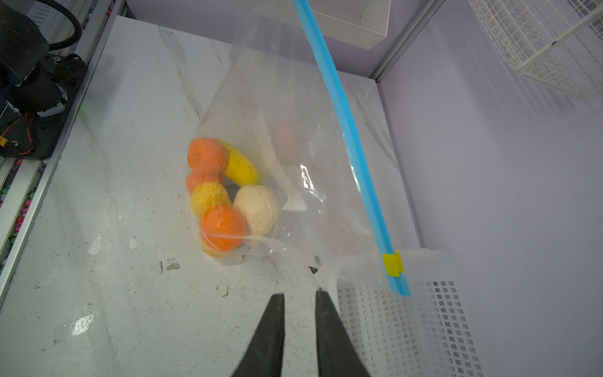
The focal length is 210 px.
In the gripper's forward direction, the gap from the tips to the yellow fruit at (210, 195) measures 0.206 metres.
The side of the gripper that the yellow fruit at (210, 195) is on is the left.
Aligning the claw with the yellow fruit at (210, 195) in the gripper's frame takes 0.124 metres to the left and 0.067 metres down.
